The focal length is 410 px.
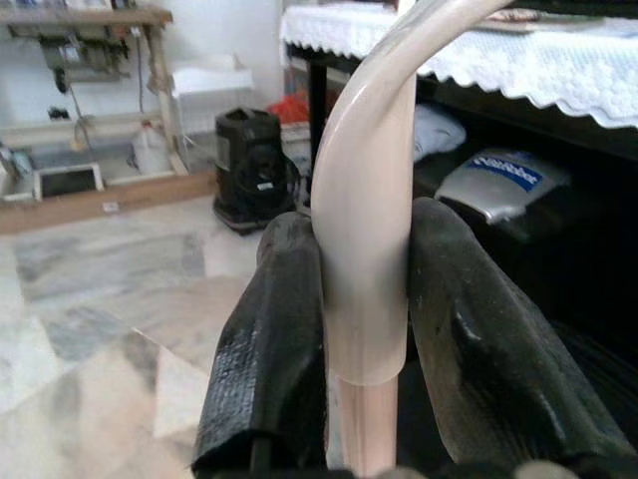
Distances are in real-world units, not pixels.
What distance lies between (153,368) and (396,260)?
1076 mm

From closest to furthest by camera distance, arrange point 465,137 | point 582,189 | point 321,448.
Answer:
point 321,448 < point 582,189 < point 465,137

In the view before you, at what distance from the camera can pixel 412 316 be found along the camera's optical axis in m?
0.085

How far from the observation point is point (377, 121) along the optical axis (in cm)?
6.9

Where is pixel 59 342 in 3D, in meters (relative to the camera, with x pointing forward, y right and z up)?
(1.069, -0.701, -0.294)

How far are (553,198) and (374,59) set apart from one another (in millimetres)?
850

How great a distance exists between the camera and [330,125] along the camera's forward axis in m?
0.074

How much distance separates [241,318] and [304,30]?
1.408 metres

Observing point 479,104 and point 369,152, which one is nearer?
point 369,152

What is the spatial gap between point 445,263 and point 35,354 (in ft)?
4.167

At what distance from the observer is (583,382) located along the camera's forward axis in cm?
6.1

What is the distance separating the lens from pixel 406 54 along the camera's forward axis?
63 mm

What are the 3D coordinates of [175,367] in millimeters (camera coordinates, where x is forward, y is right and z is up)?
(1011, -369, -340)

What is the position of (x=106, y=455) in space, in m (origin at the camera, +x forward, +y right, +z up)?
(0.836, -0.450, -0.464)

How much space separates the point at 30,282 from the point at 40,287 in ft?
0.170

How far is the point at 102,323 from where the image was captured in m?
1.130

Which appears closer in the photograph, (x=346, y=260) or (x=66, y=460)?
(x=346, y=260)

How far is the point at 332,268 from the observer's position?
8.5 cm

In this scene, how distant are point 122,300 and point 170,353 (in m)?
0.284

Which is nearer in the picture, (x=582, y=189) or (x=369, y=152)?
(x=369, y=152)

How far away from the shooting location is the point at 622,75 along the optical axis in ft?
2.012

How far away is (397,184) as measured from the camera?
7.8 centimetres

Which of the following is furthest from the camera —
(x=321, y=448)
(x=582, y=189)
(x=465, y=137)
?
(x=465, y=137)
